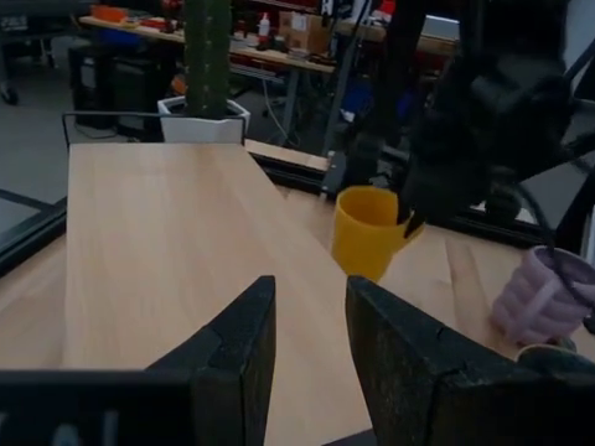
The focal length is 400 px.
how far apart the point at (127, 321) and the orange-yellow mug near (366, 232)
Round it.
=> 31 cm
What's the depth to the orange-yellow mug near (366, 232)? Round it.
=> 47 cm
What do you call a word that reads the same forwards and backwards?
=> A word that reads the same in both directions is called a palindrome.
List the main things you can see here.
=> yellow mug, pale purple mug, wooden board, black gripper, workbench
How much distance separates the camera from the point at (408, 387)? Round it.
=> 7 cm
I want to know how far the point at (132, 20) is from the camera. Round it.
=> 294 cm
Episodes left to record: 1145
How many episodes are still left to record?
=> There are 1145 episodes left to record.
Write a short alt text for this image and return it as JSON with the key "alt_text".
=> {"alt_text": "Wrist camera view of a yellow mug held by a dark gripper above a wooden surface in a workshop"}
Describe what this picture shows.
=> A black gripper faces a wooden surface while another dark gripper holds a yellow mug, with a pale purple mug to the right and a cluttered workbench behind.
